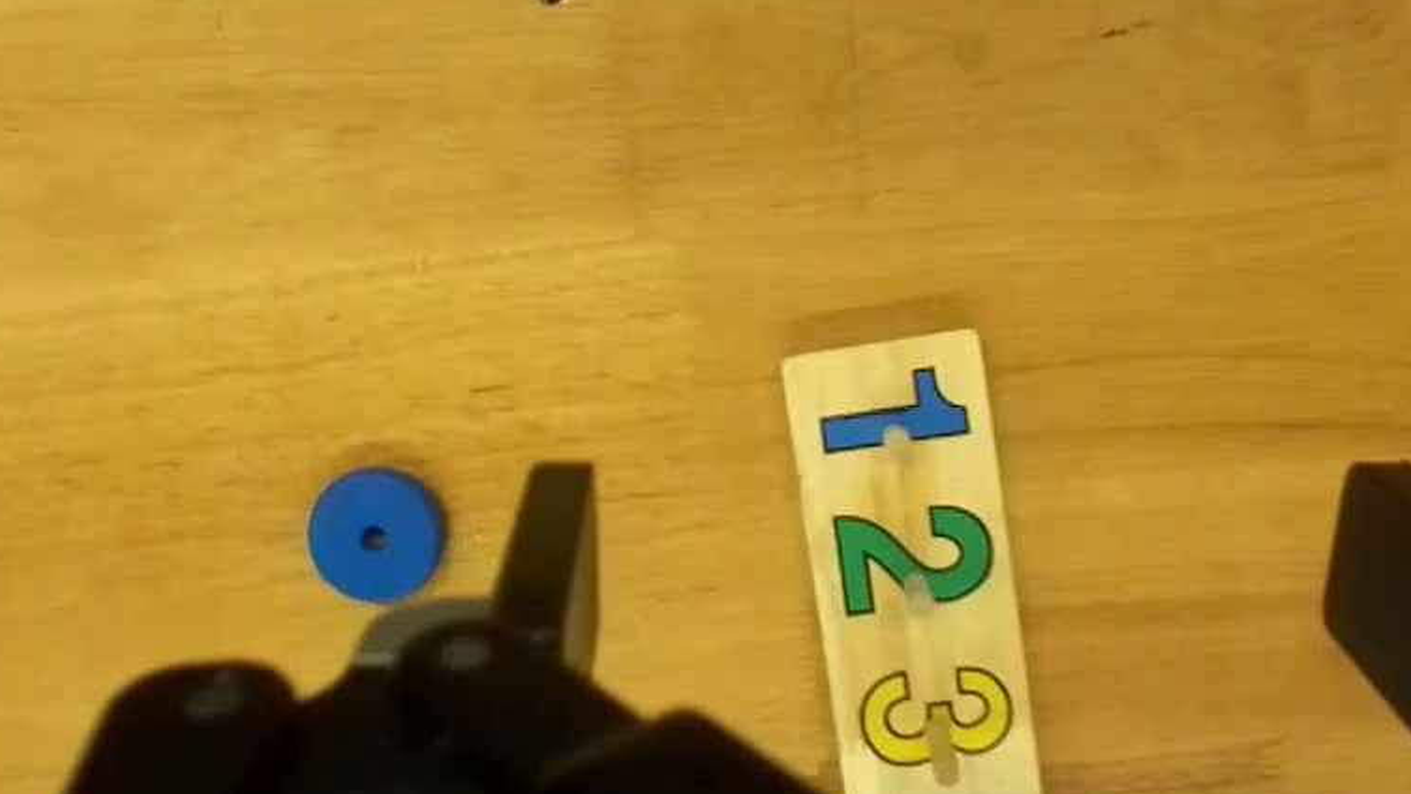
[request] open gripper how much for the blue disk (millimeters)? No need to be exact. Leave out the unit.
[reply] 40
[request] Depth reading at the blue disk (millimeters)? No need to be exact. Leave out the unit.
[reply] 389
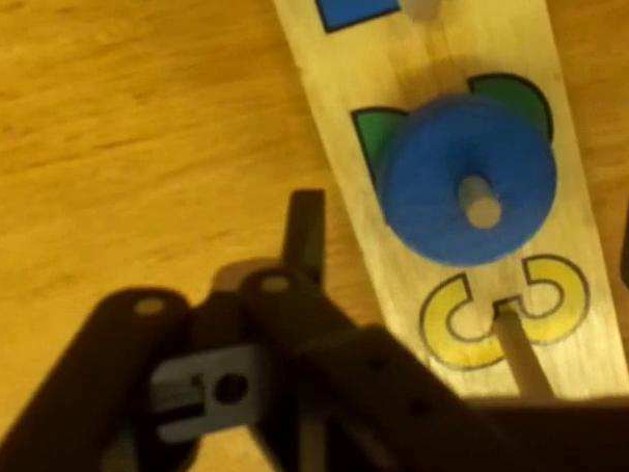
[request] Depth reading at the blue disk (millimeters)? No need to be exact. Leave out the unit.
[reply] 159
